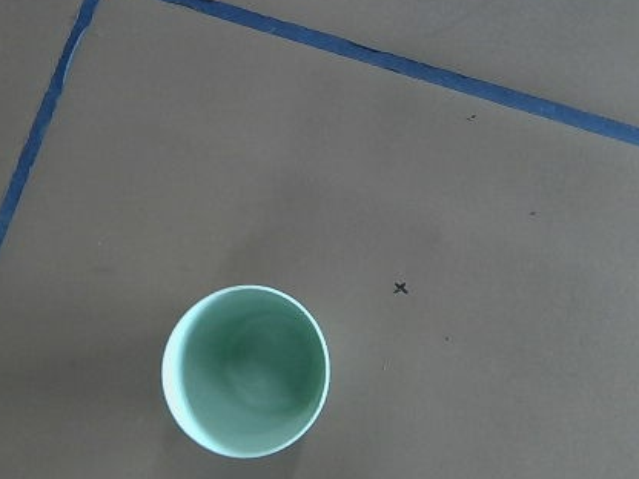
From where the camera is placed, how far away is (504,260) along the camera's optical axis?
39.5 centimetres

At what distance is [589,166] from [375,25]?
14.6cm

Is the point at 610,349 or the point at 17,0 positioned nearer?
the point at 610,349

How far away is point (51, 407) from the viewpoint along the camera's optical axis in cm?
40.8

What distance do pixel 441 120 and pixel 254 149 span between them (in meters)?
0.11

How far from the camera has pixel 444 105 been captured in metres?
0.41

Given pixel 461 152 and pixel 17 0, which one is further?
pixel 17 0

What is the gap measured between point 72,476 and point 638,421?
0.31 meters

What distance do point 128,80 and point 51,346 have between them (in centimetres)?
16.3

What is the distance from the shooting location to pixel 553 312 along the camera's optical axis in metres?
0.39

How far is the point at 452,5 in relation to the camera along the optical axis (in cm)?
41.4

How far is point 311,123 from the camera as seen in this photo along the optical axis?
0.41m

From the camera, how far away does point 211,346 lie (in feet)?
1.24

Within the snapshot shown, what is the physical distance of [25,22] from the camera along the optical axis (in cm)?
43.7

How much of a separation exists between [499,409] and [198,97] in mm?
247

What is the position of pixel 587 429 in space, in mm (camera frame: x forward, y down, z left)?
(381, 102, -144)

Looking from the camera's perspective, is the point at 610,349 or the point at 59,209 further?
the point at 59,209

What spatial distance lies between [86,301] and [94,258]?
0.03 metres

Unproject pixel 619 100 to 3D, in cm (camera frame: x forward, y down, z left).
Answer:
(39.9, -7.8, -16.9)

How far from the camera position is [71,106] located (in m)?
0.43

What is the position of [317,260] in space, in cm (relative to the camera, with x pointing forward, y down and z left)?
(40.4, 1.2, 0.1)
